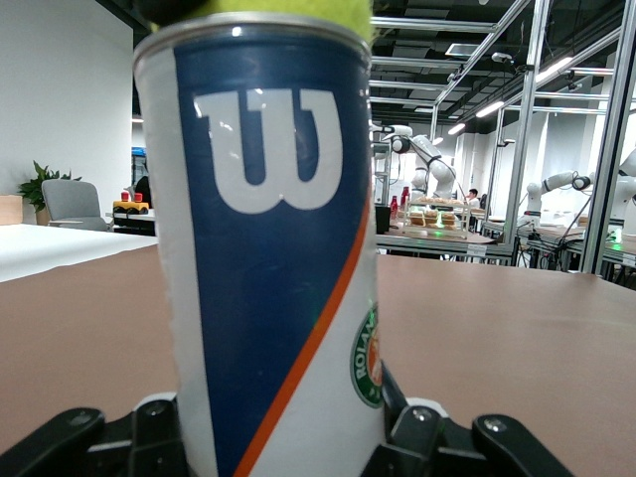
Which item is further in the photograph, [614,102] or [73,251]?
[614,102]

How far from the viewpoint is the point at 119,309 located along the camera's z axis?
0.508m

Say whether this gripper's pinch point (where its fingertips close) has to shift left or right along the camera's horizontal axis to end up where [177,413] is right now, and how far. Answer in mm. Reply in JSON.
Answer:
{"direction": "left", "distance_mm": 32}

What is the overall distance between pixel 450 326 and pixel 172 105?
1.721 feet

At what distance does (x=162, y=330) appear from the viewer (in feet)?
1.480

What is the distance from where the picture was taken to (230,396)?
0.097 meters

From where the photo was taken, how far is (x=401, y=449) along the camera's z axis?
0.091 m

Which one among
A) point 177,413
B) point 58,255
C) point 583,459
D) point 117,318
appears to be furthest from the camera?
point 58,255

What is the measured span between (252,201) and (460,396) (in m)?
0.333

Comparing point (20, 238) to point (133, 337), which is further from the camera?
point (20, 238)

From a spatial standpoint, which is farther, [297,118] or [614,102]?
[614,102]

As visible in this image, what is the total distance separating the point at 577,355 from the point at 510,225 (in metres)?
1.397

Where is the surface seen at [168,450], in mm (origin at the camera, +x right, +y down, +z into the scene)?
(-35, 48, 88)

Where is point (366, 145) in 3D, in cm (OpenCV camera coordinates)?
(1.2, -2.6, 10.4)

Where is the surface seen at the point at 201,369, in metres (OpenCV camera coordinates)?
(-0.031, 0.033, 0.100)

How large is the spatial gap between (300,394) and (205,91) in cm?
7.7

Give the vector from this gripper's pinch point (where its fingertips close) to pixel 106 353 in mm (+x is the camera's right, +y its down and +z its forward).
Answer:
(-204, 48, 218)

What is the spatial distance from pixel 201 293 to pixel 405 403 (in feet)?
0.238

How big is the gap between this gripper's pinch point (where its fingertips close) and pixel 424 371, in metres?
0.270

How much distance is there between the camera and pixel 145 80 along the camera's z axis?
9.5 centimetres

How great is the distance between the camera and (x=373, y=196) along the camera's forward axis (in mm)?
108

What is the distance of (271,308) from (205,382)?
0.090 ft

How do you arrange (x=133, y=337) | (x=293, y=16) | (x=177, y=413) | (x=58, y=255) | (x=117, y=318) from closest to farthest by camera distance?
(x=293, y=16)
(x=177, y=413)
(x=133, y=337)
(x=117, y=318)
(x=58, y=255)

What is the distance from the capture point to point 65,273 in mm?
659

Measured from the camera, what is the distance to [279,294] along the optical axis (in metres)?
0.095

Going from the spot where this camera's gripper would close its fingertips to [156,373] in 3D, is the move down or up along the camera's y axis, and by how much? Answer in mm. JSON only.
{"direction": "down", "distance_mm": 58}

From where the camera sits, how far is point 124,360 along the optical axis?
37.1 cm
